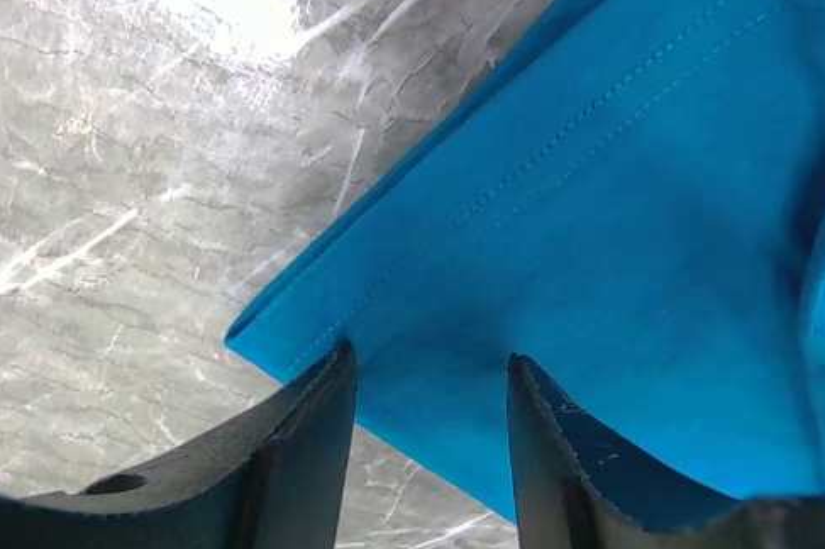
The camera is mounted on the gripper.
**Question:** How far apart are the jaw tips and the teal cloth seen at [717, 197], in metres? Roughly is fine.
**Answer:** I'd put it at 0.07 metres.

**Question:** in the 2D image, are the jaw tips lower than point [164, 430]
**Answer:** No.

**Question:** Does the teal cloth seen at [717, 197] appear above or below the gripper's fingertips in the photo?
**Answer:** In the photo, the teal cloth seen at [717, 197] is above the gripper's fingertips.

